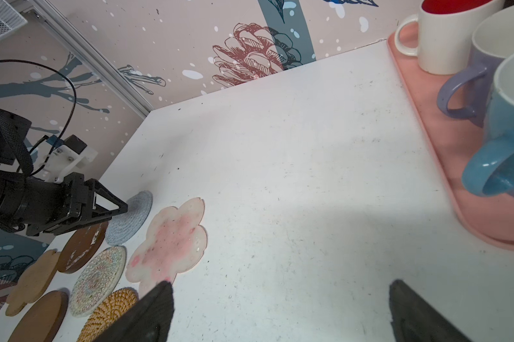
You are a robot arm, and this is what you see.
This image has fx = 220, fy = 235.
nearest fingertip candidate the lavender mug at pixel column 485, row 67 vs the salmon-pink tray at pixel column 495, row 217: the salmon-pink tray
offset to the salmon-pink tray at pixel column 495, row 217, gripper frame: right 19.4 cm, then down 3.8 cm, then forward 9.0 cm
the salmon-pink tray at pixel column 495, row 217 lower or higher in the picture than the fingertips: higher
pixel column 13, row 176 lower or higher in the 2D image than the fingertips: higher
